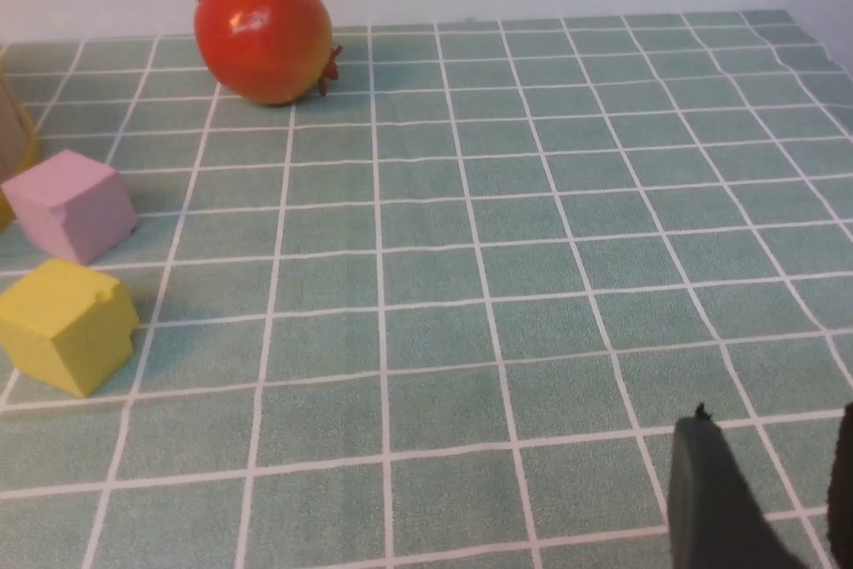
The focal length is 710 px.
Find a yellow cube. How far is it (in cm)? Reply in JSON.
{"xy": [60, 318], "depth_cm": 26.4}
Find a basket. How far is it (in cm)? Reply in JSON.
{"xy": [8, 155], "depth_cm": 35.3}
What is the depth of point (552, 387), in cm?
29.2
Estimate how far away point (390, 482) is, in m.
0.259
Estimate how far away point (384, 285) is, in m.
0.333
